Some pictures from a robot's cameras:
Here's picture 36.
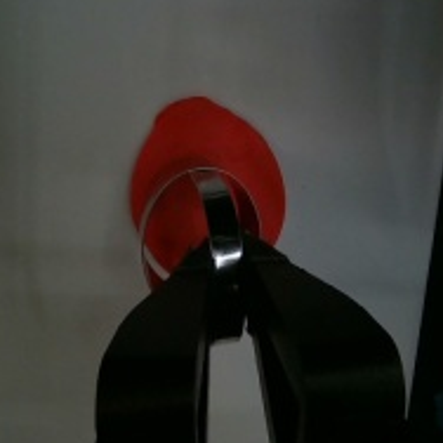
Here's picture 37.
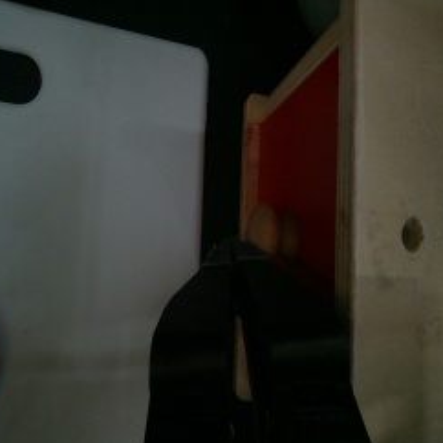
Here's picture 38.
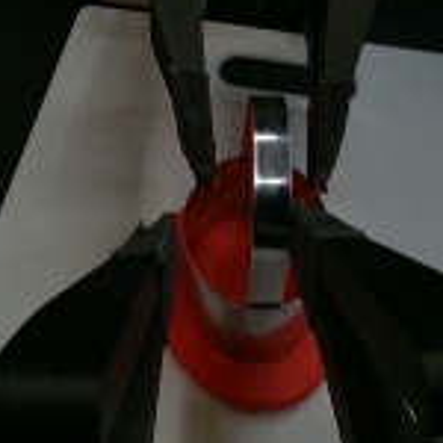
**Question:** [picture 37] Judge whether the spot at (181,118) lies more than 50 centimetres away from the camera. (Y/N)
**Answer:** N

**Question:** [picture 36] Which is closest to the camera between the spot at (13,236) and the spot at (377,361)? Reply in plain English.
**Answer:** The closer one is the spot at (377,361).

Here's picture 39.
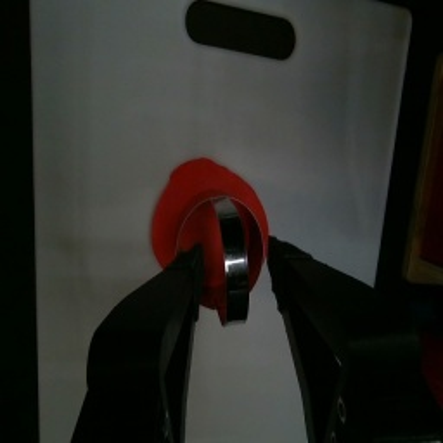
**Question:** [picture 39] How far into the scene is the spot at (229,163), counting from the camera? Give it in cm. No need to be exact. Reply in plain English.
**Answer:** 23 centimetres from the camera.

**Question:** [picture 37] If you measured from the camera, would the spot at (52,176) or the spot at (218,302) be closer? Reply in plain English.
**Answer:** Pretty sure it's the spot at (218,302).

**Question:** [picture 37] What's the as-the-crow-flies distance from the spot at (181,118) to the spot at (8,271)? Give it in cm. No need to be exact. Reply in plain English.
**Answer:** 13 centimetres or so.

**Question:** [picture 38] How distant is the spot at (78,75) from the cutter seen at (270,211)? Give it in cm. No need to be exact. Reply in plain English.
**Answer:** The distance is about 19 centimetres.

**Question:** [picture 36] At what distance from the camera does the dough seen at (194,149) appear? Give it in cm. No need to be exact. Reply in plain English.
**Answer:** 22 centimetres, roughly.

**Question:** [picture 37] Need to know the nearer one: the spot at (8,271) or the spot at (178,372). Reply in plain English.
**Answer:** That would be the spot at (178,372).

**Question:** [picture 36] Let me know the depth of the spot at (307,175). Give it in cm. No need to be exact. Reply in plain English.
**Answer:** It's roughly 25 centimetres from the lens.

